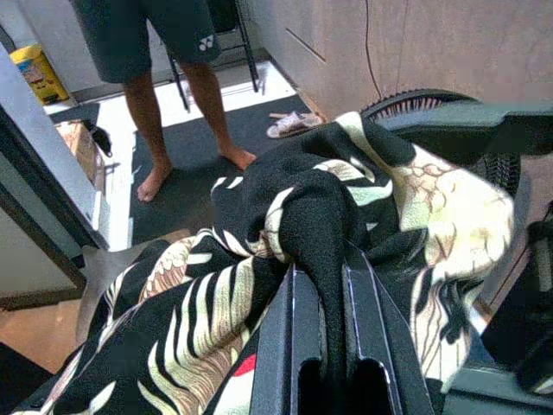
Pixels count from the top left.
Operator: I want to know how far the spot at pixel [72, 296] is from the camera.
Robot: From the lens, the spot at pixel [72, 296] is about 96.5cm away.
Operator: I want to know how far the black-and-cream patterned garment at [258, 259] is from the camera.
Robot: From the lens, the black-and-cream patterned garment at [258, 259] is about 10.5cm away.
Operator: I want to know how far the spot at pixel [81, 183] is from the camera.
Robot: From the lens, the spot at pixel [81, 183] is about 105.2cm away.
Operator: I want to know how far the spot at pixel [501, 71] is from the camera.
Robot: From the lens, the spot at pixel [501, 71] is about 61.2cm away.
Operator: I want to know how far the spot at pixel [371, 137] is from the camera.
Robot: From the lens, the spot at pixel [371, 137] is about 12.4cm away.
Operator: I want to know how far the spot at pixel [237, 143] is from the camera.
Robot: From the lens, the spot at pixel [237, 143] is about 133.7cm away.
